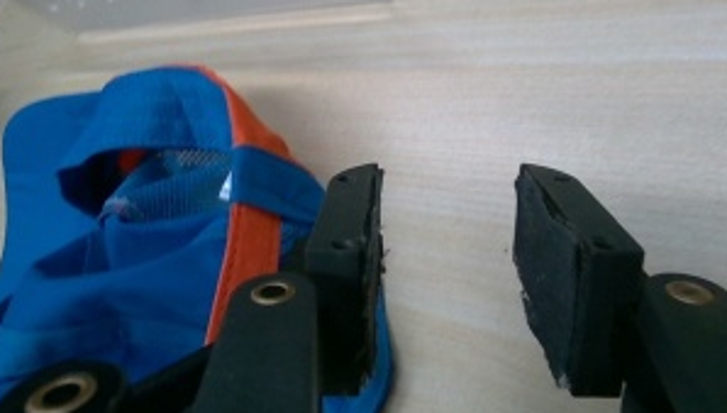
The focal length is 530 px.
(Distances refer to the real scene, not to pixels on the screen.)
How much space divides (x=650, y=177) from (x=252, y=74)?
0.581 feet

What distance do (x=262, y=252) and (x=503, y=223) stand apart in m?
0.067

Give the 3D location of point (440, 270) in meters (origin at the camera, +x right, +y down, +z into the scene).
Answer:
(0.023, 0.018, 0.154)

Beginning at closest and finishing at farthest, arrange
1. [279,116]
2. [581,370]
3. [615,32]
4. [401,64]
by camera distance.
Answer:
[581,370], [615,32], [401,64], [279,116]

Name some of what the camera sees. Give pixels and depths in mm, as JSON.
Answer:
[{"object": "cap", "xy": [147, 248], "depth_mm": 170}]

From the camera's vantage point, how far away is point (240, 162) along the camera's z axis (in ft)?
0.486

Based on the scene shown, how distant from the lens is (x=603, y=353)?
0.236 ft

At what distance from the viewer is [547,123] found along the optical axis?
0.150 m

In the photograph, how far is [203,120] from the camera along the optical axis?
197 millimetres

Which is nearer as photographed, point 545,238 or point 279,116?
point 545,238

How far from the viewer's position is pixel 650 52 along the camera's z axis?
139 mm

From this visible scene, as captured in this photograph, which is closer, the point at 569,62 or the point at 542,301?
the point at 542,301

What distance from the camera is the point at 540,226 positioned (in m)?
0.086

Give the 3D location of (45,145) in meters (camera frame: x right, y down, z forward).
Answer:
(-0.152, -0.030, 0.264)

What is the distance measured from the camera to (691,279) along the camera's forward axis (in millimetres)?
69

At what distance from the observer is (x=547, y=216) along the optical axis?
8.2 centimetres

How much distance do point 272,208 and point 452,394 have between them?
0.069m

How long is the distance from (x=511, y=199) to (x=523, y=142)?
18 millimetres
